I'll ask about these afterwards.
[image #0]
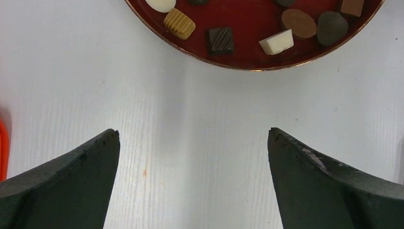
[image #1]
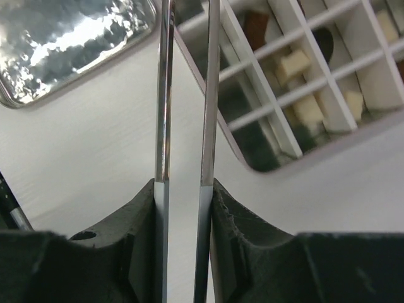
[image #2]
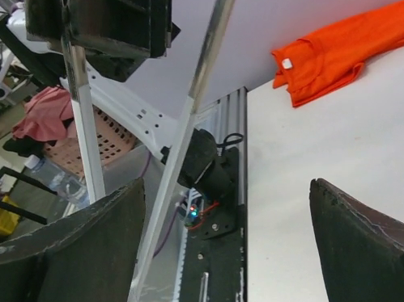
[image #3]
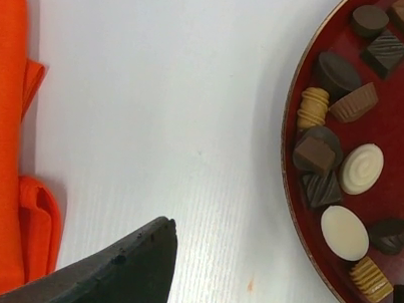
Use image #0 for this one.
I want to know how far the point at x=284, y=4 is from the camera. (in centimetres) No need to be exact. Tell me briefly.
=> The point at x=284, y=4 sits about 28 centimeters away.
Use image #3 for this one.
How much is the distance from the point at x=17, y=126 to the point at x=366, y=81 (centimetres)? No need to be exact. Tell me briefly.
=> Around 25 centimeters, point to point.
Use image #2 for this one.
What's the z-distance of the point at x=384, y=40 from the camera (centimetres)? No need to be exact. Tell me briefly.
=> The depth is 61 centimeters.
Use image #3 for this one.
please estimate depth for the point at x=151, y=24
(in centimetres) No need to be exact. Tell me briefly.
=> The depth is 35 centimeters.
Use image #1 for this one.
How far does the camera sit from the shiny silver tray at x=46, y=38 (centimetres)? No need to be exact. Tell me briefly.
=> Roughly 26 centimeters.
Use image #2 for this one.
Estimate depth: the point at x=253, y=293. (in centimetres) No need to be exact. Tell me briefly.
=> About 48 centimeters from the camera.
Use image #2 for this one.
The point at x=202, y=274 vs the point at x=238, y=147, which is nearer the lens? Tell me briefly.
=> It looks like the point at x=202, y=274 is nearer.
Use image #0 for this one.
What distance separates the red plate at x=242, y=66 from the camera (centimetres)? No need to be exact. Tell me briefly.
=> The camera is 27 centimeters from the red plate at x=242, y=66.
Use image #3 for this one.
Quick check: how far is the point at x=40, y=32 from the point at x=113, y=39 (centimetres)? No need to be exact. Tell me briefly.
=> Roughly 5 centimeters in a straight line.
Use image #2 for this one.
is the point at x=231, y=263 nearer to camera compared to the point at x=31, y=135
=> yes
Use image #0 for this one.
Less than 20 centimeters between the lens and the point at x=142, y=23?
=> no
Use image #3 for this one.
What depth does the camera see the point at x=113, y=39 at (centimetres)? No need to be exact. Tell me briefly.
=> Maybe 35 centimeters.
